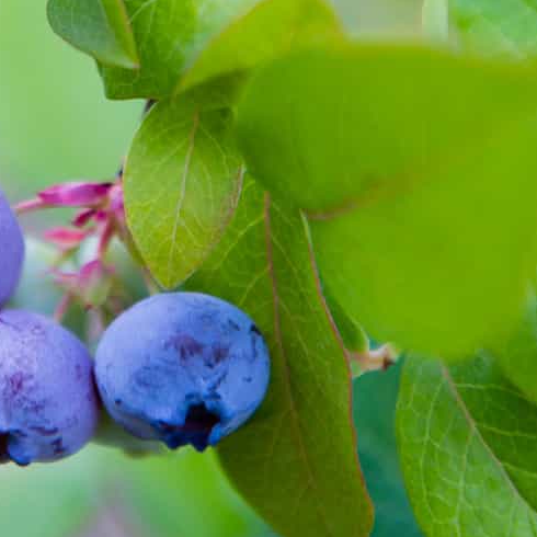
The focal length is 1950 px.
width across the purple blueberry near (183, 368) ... 1.4 centimeters
